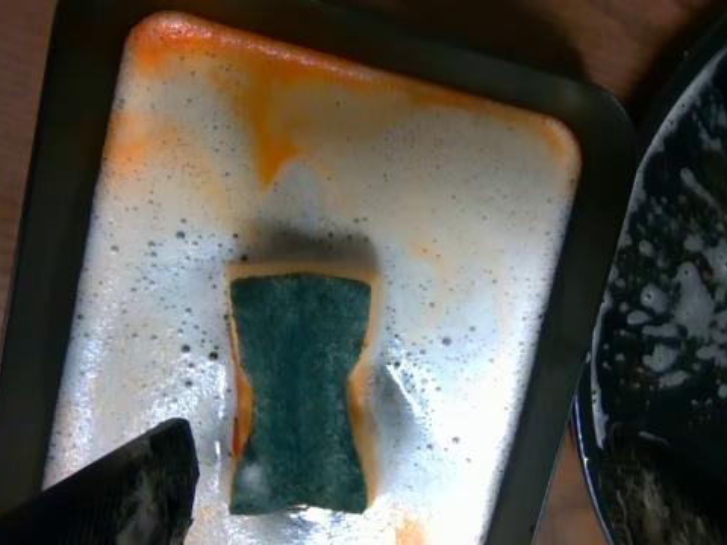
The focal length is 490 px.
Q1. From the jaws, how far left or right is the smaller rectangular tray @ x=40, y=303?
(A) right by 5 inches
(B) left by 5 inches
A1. B

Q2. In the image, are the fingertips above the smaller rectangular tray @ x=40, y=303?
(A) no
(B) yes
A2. A

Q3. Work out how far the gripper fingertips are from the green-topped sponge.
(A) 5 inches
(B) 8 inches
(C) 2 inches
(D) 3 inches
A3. D

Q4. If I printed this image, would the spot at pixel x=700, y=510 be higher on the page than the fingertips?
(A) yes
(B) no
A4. B

